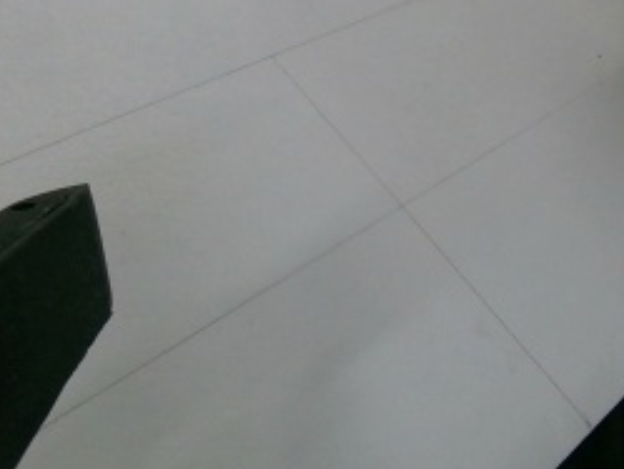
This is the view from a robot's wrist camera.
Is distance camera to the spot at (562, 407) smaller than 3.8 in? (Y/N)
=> N
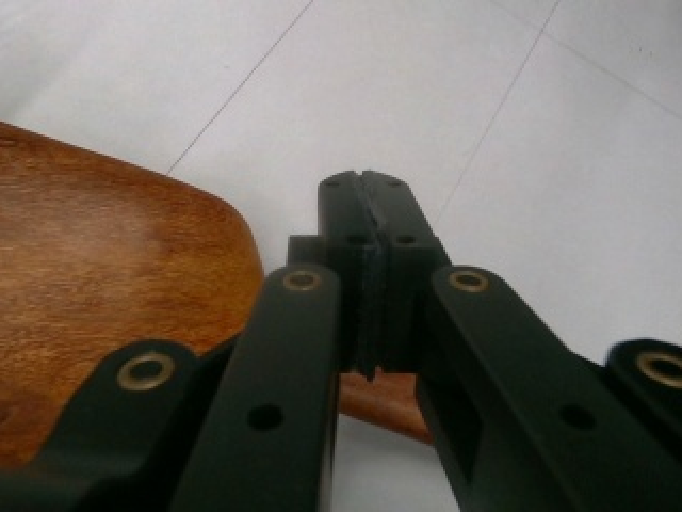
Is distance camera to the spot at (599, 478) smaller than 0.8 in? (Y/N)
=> N
